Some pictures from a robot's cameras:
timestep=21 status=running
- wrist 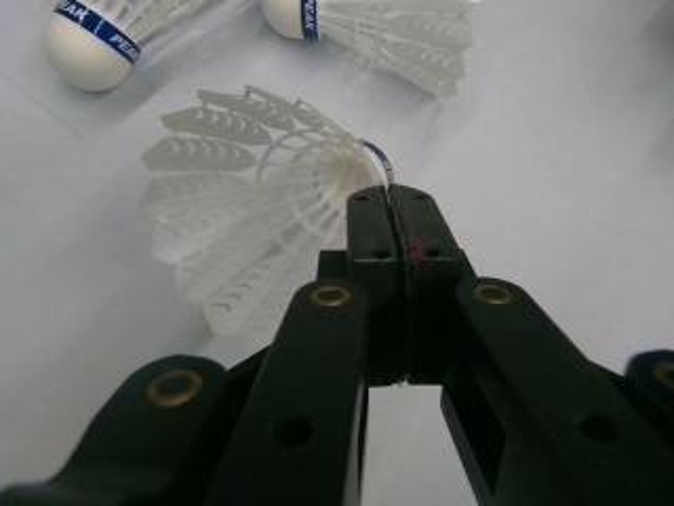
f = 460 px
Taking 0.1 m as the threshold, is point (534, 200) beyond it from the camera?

yes

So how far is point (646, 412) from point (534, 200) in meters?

about 0.164 m

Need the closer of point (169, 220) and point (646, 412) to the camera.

point (646, 412)

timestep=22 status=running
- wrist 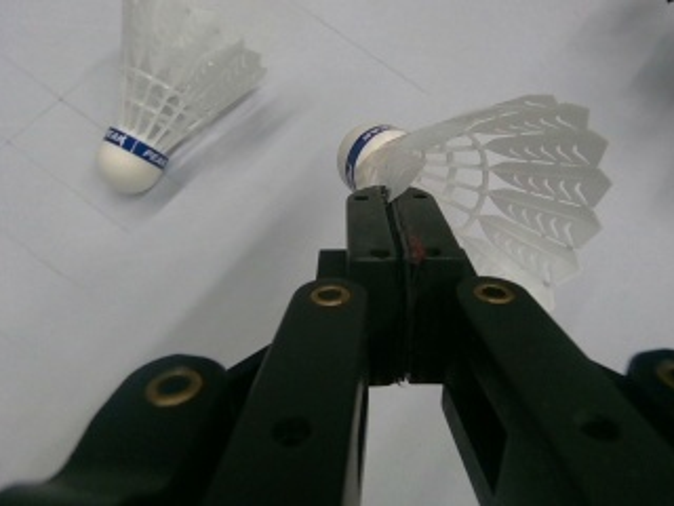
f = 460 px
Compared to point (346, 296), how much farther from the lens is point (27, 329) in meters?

about 0.108 m

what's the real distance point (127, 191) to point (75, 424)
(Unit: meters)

about 0.095 m

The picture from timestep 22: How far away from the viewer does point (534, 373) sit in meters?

about 0.059 m

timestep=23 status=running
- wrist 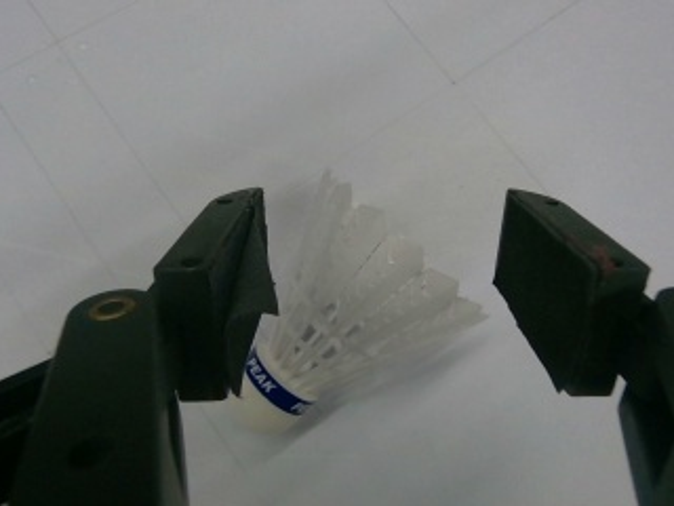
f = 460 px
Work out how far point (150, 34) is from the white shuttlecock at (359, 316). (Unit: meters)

about 0.145 m

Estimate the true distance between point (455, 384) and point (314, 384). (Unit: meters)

about 0.055 m

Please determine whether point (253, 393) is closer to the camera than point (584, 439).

yes

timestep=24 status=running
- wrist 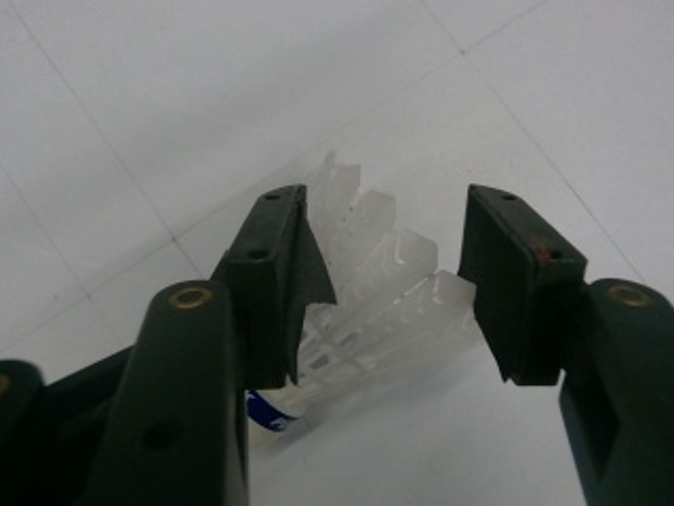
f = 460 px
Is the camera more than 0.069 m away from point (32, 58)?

yes

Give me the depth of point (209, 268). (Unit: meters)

about 0.145 m

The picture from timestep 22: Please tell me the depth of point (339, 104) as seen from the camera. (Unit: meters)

about 0.235 m

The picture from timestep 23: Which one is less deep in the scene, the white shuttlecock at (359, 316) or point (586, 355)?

point (586, 355)

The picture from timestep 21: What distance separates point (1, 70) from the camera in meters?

about 0.161 m

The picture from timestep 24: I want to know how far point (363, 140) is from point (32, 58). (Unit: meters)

about 0.111 m

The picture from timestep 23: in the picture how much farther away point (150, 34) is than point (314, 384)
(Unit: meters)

about 0.051 m

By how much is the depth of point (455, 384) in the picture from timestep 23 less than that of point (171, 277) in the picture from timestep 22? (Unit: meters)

0.041 m

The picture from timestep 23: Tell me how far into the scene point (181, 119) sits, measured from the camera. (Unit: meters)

about 0.178 m

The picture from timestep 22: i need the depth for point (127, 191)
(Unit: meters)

about 0.198 m

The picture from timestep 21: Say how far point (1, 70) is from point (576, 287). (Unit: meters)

about 0.241 m

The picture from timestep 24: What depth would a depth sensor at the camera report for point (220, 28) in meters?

about 0.159 m

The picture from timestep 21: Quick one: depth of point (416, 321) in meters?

about 0.087 m

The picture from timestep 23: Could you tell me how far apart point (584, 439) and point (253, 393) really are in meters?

about 0.117 m

